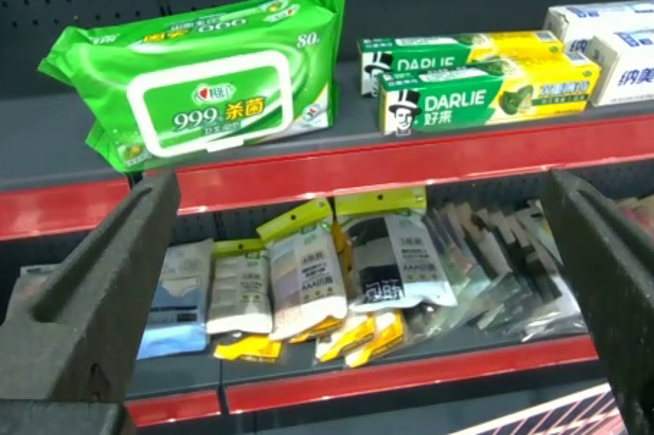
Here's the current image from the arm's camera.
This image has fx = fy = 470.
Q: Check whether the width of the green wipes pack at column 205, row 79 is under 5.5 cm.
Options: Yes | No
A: No
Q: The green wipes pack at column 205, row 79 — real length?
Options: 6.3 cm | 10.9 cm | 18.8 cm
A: 18.8 cm
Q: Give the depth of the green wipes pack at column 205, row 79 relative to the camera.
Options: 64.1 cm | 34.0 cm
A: 34.0 cm
